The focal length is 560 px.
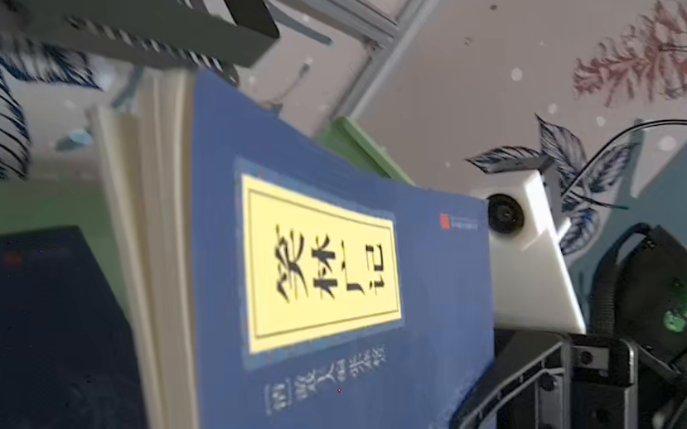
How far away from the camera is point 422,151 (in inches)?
34.74

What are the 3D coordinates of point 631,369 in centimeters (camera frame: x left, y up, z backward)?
(-13.1, -6.7, -25.0)

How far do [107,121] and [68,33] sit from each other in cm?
33.4

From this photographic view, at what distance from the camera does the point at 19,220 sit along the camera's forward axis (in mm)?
300

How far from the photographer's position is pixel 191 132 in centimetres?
8.4

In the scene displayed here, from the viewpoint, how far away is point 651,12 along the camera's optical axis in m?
0.71

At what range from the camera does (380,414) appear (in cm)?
14.6

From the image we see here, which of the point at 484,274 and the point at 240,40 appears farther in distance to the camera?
the point at 240,40

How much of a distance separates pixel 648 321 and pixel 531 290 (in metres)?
0.08

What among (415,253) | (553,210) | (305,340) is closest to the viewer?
(305,340)

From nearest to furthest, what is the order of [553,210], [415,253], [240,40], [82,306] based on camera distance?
[415,253]
[82,306]
[553,210]
[240,40]

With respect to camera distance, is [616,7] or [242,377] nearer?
[242,377]

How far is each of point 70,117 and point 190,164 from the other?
0.61 meters

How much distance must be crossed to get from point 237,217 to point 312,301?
0.099 feet

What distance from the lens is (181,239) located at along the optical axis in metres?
0.08

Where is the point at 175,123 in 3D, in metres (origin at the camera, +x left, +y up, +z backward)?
(0.024, 0.012, -0.082)

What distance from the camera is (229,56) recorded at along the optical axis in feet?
1.55

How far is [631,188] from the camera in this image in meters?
0.72

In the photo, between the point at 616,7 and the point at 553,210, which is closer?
the point at 553,210

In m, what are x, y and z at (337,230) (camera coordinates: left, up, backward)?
(0.001, -0.004, -0.129)

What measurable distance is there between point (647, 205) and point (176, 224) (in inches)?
29.63

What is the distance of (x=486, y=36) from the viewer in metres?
0.82
